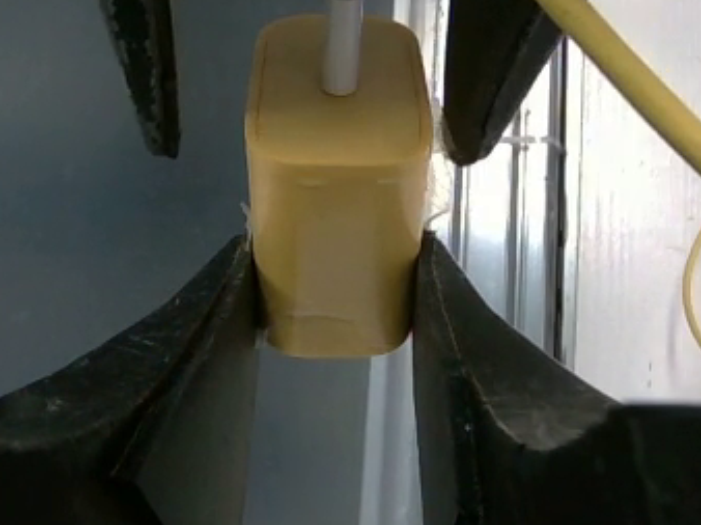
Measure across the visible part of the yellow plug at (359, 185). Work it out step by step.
True size ~ 2.5 cm
Opposite edges: (249, 185), (424, 185)
Size in the image = 424 - 249 = 175 px
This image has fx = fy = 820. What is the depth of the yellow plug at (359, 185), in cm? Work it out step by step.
Depth = focal length * true size / size in the image = 820 * 2.5 / 175 = 11.7 cm
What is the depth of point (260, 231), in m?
0.12
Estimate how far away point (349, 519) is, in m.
0.40
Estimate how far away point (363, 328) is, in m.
0.13
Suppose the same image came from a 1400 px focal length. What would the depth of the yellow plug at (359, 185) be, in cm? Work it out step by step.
Depth = focal length * true size / size in the image = 1400 * 2.5 / 175 = 20.0 cm
